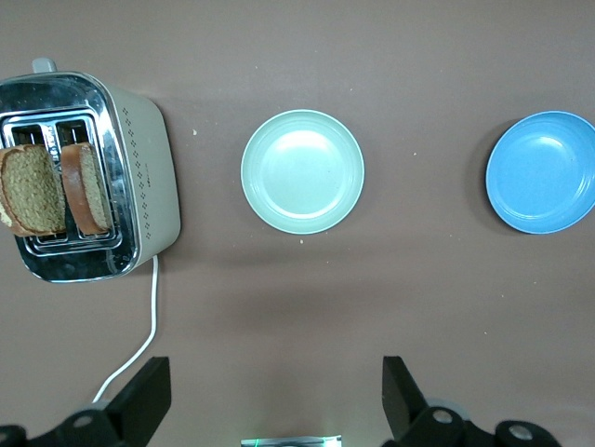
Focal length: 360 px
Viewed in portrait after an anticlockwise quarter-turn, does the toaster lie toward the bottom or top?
bottom

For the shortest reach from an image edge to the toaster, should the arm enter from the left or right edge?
left

